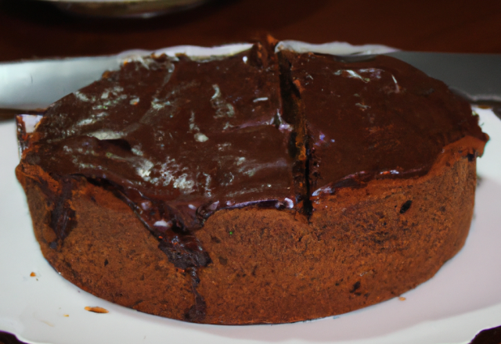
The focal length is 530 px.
The camera is separated from the dark brown chocolate layer at pixel (243,134) by 24.7 centimeters.
The depth of the chocolate cake at pixel (251,184) is 23.3 centimeters.
distance from the dark brown chocolate layer at pixel (243,134) to the chocolate cake at pixel (251,184) is roughly 2.7 centimeters
